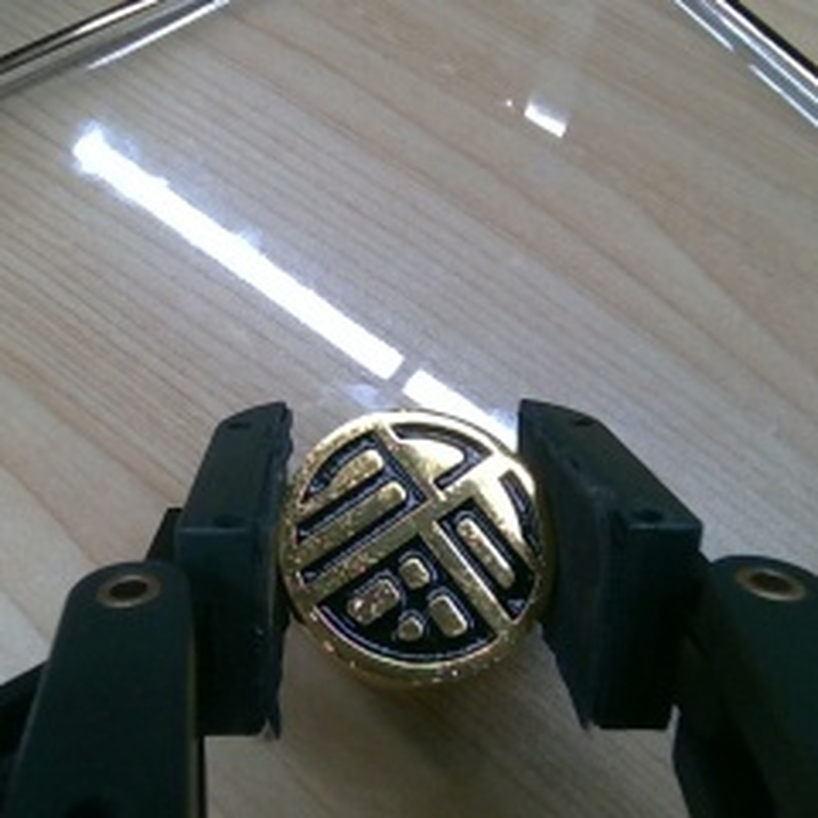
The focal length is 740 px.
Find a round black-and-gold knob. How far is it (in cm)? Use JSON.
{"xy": [414, 564], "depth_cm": 8.2}
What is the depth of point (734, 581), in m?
0.066
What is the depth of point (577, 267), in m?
0.134
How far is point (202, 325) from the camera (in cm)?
13.0
